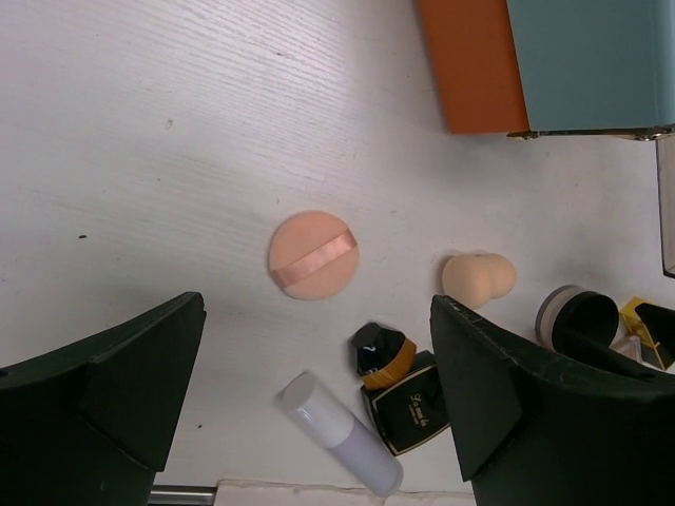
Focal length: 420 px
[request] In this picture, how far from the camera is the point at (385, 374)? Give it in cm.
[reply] 28.8
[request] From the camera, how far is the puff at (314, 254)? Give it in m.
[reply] 0.267
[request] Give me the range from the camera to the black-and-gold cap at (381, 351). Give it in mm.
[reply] 285
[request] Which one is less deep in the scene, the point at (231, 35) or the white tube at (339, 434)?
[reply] point at (231, 35)
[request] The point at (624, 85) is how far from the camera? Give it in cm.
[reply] 16.0
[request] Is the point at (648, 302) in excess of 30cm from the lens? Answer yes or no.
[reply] yes
